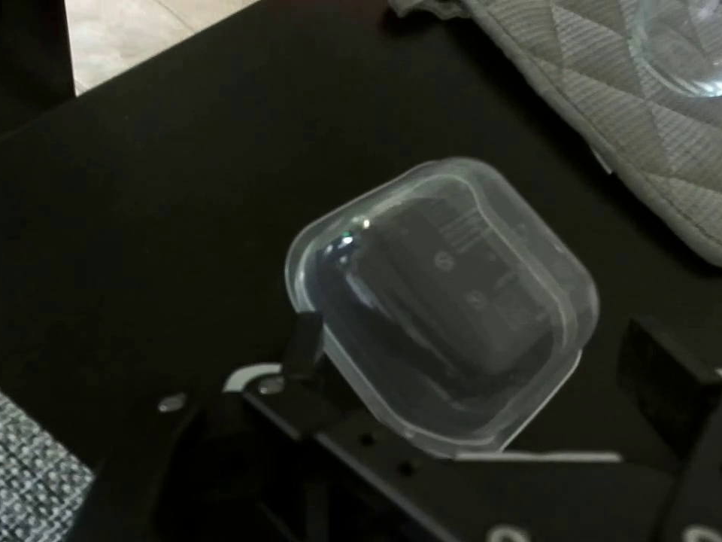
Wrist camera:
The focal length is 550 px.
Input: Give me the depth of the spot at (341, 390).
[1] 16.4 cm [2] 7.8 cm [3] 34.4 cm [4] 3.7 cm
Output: 1
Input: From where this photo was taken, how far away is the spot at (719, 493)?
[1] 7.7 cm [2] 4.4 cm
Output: 1
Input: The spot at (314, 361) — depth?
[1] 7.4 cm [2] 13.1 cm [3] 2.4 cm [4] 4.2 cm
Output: 2
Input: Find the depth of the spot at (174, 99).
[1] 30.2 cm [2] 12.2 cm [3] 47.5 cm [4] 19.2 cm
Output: 4
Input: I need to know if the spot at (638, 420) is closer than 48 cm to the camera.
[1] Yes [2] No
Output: 1
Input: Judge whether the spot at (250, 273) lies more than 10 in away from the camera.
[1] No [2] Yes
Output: 1
